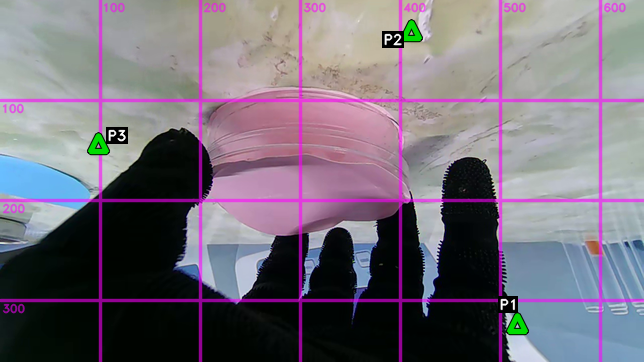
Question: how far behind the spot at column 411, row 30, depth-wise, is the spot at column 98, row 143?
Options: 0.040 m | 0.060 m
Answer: 0.060 m

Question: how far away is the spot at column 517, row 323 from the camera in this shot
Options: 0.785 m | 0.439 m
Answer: 0.439 m

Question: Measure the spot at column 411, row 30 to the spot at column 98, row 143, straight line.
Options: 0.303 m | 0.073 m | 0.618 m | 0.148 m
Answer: 0.148 m

